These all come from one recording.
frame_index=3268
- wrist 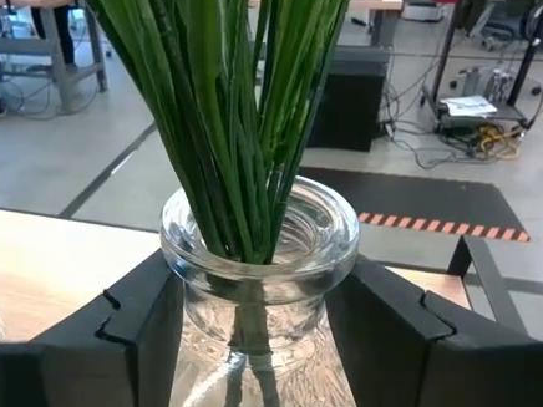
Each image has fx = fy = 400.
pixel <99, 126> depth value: 285.2 cm
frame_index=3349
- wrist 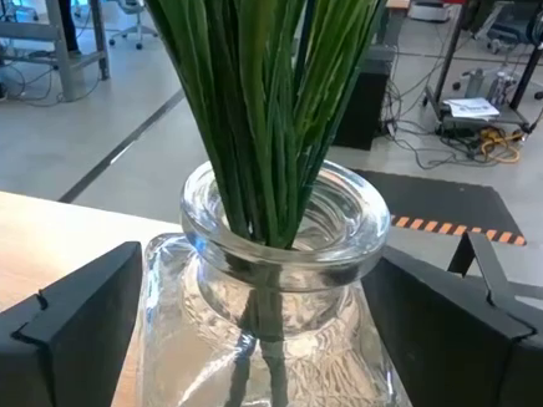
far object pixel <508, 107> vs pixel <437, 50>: Pixel <437, 50>
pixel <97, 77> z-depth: 345.7 cm
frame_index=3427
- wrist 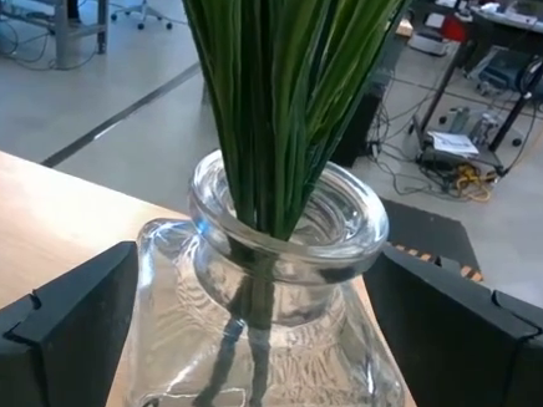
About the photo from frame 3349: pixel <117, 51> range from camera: 412.3 cm
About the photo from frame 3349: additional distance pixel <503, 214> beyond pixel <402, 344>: 210.4 cm
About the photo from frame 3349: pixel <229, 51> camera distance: 8.1 cm
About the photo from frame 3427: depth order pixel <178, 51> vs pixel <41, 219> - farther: Pixel <178, 51>
